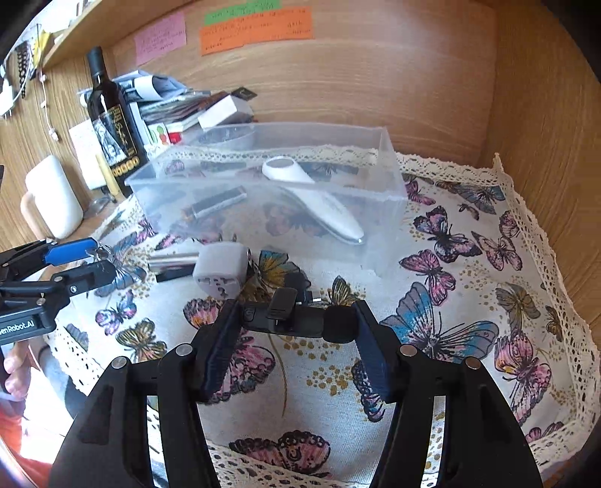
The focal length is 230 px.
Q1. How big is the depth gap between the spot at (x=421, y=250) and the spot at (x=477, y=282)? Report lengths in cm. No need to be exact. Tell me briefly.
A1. I'd say 4 centimeters.

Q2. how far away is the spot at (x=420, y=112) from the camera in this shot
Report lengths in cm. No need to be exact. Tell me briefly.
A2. 29 centimeters or so.

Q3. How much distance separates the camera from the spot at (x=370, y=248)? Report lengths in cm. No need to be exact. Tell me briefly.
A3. It's 17 centimeters away.

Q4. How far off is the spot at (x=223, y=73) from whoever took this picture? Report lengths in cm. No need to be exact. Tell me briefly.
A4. Roughly 32 centimeters from the viewpoint.

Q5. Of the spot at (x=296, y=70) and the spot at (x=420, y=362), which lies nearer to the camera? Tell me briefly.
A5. Closer: the spot at (x=420, y=362)

